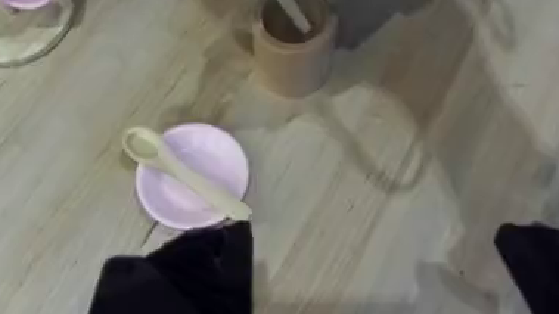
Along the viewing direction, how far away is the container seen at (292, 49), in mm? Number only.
357
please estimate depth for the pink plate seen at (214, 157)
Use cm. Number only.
38.3
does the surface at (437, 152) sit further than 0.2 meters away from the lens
Yes
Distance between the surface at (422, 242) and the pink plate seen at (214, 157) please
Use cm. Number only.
15.5
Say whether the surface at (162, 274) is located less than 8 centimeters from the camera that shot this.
No
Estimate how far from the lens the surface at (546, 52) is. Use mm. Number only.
420
